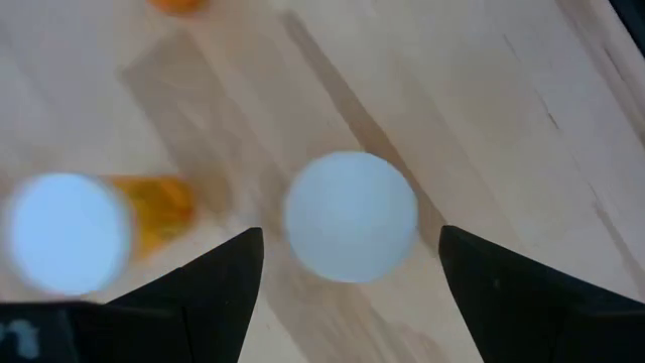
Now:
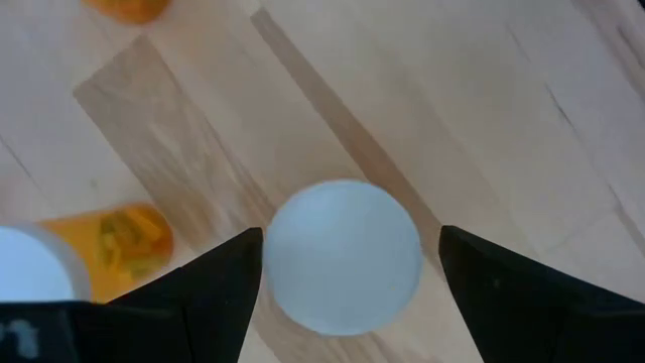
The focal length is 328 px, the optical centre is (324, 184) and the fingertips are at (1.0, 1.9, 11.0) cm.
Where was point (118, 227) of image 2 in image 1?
[150, 195]
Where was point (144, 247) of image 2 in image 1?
[173, 213]
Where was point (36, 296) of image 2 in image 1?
[85, 253]
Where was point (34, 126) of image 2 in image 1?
[80, 100]
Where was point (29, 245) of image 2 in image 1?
[88, 195]
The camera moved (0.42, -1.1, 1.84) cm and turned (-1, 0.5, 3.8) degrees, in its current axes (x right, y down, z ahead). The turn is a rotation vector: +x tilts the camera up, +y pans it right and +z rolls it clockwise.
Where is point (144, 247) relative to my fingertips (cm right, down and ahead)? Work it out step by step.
Match in image 1: (173, 213)
Lens distortion: small
Without the rotation = (173, 213) rotated by (1, -0.5, -3.8) degrees = (172, 217)
Parallax in y = 217 - 247 = -30 px
Pixels from centre = 217 - 184 = 33 px
Depth = (focal length * move down - pixels from centre * move ahead) / parallax = (328 * (-1.1) - 33 * 1.84) / (-30) = (-360.8 - 60.72) / (-30) = -421.52 / (-30) = 14.1 cm
Right of the camera = (x - centre x) * depth / focal length = (144 - 324) * 14.1 / 328 = -7.7 cm
Down from the camera = (y - centre y) * depth / focal length = (247 - 184) * 14.1 / 328 = 2.7 cm
Offset = (right, down, depth) - fingertips = (-7.7, 2.7, 14.1) - (1.0, 1.9, 11.0) = (-8.7, 0.8, 3.1) cm
Between the fingers? no
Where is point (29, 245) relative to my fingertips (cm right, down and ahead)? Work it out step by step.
Match in image 1: (88, 195)
Lens distortion: small
Without the rotation = (88, 195) rotated by (1, -0.5, -3.8) degrees = (85, 205)
Parallax in x = 85 - 29 = 56 px
Pixels from centre = 85 - 324 = -239 px
Depth = (focal length * move right - pixels from centre * move ahead) / parallax = (328 * 0.42 - (-239) * 1.84) / 56 = (137.76 - (-439.76)) / 56 = 577.52 / 56 = 10.3 cm
Right of the camera = (x - centre x) * depth / focal length = (29 - 324) * 10.3 / 328 = -9.3 cm
Down from the camera = (y - centre y) * depth / focal length = (245 - 184) * 10.3 / 328 = 1.9 cm
Offset = (right, down, depth) - fingertips = (-9.3, 1.9, 10.3) - (1.0, 1.9, 11.0) = (-10.3, 0.0, -0.7) cm
Between the fingers? no
